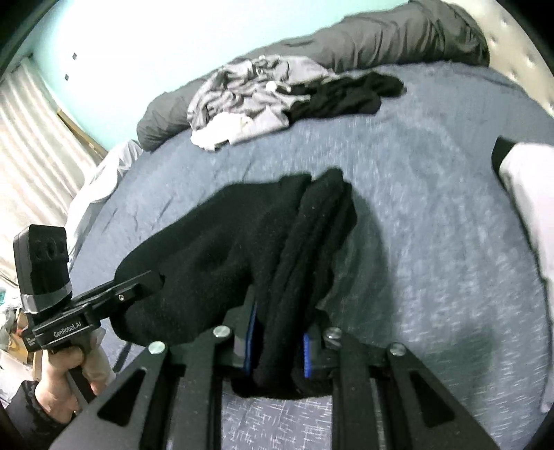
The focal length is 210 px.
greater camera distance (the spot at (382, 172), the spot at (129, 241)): The spot at (129, 241).
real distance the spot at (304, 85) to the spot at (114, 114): 62.7 in.
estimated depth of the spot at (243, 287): 5.3 in.
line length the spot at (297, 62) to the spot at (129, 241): 32.1 in.
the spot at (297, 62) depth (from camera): 21.8 in.
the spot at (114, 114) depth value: 43.8 in.
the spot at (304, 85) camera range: 21.7 in.
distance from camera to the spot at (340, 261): 9.7 in.
